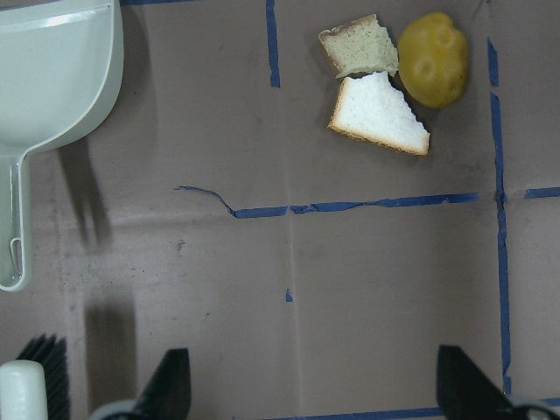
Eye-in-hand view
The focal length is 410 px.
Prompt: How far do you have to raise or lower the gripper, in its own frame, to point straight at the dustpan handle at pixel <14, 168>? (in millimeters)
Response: Up: 72 mm.

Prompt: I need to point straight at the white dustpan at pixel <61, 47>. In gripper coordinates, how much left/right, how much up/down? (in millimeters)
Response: Left: 249 mm, up: 201 mm.

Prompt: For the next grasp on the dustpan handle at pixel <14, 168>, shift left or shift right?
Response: Left.

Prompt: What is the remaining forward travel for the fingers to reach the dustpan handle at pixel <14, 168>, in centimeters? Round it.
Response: 23 cm.

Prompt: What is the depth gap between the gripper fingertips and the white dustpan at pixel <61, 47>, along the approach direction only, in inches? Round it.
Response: 12 in.

